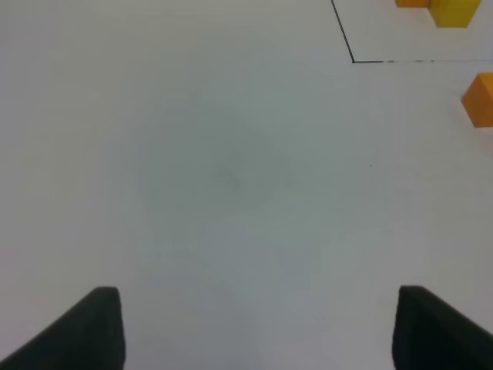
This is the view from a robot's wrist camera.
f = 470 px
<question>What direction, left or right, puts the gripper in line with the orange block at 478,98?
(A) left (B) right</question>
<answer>B</answer>
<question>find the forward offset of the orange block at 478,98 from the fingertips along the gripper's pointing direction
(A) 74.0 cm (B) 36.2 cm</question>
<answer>B</answer>
